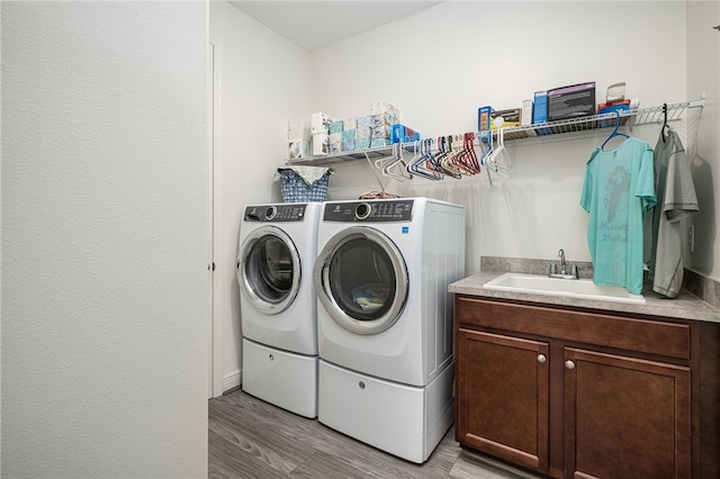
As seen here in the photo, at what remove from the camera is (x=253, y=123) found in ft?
8.88

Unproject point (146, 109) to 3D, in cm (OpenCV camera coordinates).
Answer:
(-45, -27, 75)

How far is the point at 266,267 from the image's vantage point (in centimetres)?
247

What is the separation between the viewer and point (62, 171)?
2.07 feet

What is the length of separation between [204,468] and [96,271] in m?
0.56

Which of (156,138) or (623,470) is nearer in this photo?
(156,138)

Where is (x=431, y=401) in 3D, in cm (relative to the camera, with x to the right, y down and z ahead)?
(37, 84, 183)

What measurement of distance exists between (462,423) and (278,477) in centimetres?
93

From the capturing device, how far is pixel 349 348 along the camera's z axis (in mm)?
1929

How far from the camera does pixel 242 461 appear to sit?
1.79 metres

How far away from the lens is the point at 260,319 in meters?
2.34

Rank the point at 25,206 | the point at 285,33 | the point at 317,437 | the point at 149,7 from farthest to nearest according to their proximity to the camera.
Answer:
the point at 285,33 → the point at 317,437 → the point at 149,7 → the point at 25,206

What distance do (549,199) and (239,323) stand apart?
2.26 m

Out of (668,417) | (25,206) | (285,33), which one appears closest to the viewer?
(25,206)

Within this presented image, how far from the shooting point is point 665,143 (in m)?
1.63

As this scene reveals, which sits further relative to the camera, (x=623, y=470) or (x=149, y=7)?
(x=623, y=470)

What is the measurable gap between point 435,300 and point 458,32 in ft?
6.17

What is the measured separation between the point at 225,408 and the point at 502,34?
302cm

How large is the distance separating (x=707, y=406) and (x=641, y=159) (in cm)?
105

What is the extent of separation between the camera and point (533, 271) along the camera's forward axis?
2176mm

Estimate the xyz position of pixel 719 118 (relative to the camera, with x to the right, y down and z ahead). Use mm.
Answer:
(1363, -459, 1345)

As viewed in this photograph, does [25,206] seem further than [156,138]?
No

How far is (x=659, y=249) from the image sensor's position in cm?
154
